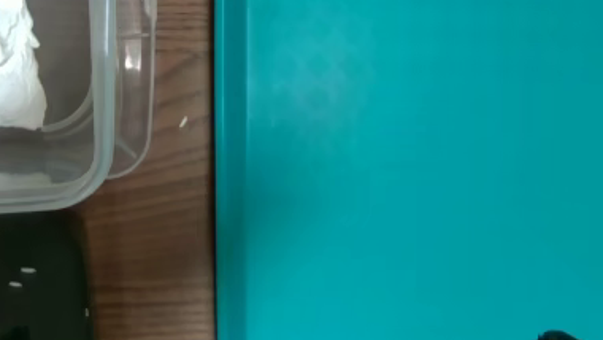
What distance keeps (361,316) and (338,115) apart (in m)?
0.118

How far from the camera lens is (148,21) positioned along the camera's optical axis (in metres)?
0.254

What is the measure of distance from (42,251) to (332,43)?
0.187 meters

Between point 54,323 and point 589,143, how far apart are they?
32.0 cm

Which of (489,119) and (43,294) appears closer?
(43,294)

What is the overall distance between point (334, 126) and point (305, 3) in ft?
0.216

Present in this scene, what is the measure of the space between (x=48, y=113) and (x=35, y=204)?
3.83 inches

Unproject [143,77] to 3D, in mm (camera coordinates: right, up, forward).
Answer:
(-80, 47, 258)

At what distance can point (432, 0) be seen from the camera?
28.0 cm

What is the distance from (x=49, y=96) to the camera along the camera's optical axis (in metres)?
0.248

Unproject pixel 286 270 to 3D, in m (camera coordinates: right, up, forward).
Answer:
(-0.009, -0.056, 0.289)

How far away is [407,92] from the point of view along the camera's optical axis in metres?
0.286

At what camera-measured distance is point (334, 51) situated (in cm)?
27.5

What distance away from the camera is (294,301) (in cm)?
29.3

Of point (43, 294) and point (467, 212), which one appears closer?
point (43, 294)

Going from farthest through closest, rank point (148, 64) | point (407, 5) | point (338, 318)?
point (338, 318)
point (407, 5)
point (148, 64)

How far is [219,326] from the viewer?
0.284 meters

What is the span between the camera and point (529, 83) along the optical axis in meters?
0.298

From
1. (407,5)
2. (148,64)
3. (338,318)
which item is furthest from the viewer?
(338,318)

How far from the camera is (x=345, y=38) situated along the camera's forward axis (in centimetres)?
27.5

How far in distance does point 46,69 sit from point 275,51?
0.373 ft

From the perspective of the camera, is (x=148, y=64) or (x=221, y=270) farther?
(x=221, y=270)

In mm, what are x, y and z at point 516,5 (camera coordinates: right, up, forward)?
(119, 91, 289)
